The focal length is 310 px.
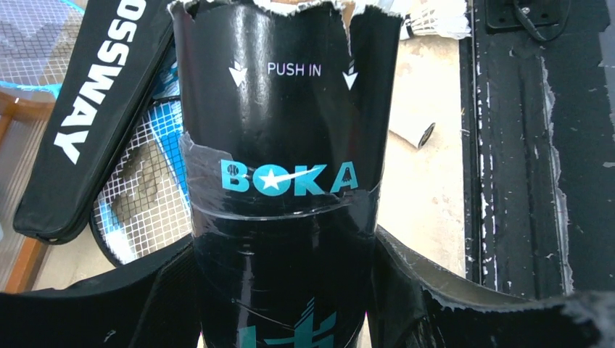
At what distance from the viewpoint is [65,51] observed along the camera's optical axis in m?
0.49

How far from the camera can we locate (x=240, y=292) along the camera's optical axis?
0.09 m

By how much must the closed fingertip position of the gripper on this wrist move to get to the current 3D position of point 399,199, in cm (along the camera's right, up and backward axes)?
(9.9, 0.1, -17.6)

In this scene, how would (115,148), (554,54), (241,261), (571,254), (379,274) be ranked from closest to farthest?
(241,261), (379,274), (571,254), (554,54), (115,148)

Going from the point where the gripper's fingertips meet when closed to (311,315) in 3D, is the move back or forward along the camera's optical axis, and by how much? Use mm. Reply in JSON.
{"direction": "back", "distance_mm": 54}

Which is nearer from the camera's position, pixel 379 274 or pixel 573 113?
pixel 379 274

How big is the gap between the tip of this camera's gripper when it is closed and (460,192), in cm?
22.6

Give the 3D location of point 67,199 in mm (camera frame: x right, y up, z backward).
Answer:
(-281, -25, -354)

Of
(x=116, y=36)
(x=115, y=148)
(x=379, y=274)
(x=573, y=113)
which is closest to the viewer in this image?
(x=379, y=274)

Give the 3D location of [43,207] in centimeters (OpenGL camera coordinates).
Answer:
(-30.9, -3.5, -35.5)

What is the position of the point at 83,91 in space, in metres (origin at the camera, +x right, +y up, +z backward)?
(-0.313, 0.117, -0.422)

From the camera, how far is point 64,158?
14.78 inches

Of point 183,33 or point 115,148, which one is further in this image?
point 115,148

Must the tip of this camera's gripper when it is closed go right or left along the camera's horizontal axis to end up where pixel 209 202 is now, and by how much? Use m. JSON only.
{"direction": "left", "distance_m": 0.020}

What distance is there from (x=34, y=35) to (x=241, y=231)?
0.63 meters

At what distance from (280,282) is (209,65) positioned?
0.197 ft

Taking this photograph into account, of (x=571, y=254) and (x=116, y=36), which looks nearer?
(x=571, y=254)

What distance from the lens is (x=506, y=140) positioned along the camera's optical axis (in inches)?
12.23

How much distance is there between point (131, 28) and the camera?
46.2cm

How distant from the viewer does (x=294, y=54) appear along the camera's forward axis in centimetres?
6.8

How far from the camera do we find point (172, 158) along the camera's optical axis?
38.6cm

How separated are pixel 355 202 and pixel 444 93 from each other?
0.31m

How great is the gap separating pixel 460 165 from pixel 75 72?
1.724 ft

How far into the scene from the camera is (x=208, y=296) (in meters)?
0.10

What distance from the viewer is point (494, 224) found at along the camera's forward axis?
0.29 metres

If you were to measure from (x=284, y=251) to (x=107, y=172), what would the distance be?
0.38m

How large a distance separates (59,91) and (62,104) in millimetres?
42
